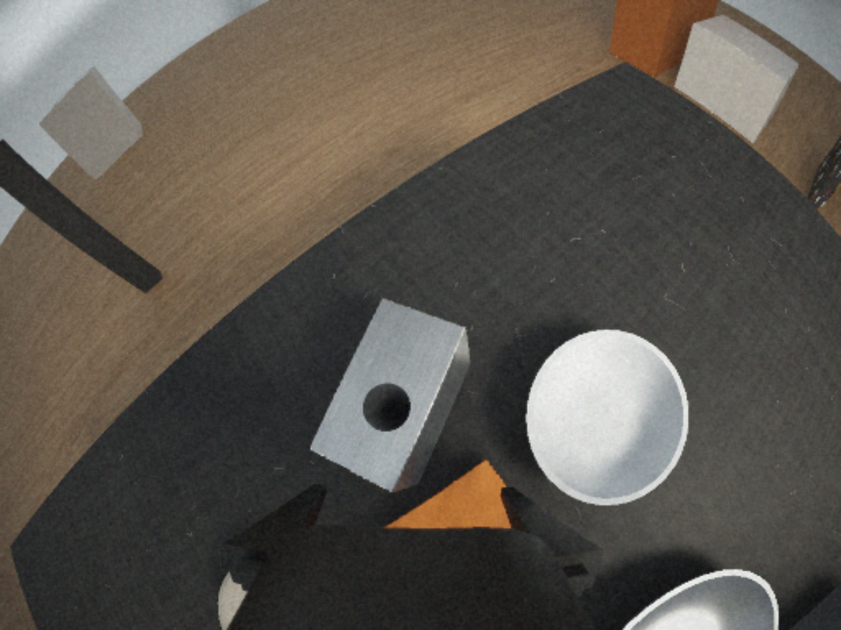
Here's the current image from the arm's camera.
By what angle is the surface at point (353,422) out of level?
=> Approximately 0 degrees.
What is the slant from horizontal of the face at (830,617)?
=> Approximately 90 degrees.
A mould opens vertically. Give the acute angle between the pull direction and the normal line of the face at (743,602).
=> Approximately 44 degrees.
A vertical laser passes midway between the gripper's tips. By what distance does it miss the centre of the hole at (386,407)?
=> Approximately 0.034 m.
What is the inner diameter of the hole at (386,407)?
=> Approximately 0.019 m.
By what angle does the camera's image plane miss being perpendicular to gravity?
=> Approximately 25 degrees.
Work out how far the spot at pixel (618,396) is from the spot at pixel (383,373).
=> Approximately 0.120 m.
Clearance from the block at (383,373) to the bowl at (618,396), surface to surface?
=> Approximately 0.033 m.
